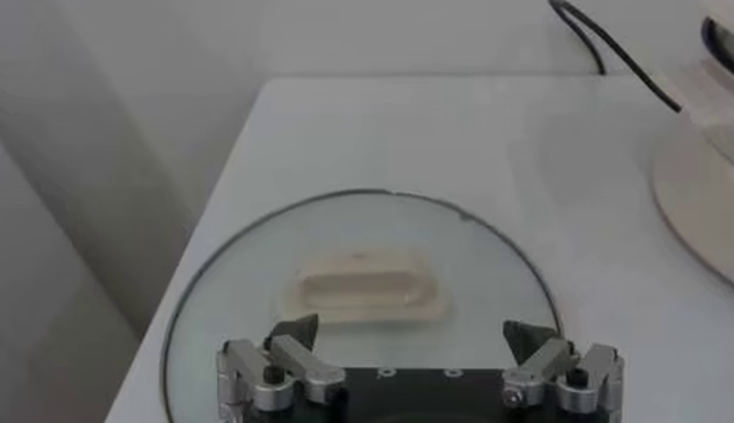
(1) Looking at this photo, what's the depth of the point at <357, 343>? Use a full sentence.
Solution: The z-distance from the camera to the point at <357, 343> is 322 mm.
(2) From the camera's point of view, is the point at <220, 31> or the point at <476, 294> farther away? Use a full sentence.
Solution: Seen from the camera, of the point at <476, 294> and the point at <220, 31> the further one is the point at <220, 31>.
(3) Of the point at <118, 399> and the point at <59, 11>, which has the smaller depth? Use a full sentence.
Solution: In the depth comparison of the point at <118, 399> and the point at <59, 11>, the closer one is the point at <118, 399>.
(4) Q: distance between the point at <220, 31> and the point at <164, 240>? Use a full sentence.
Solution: distance from the point at <220, 31> to the point at <164, 240> is roughly 410 mm
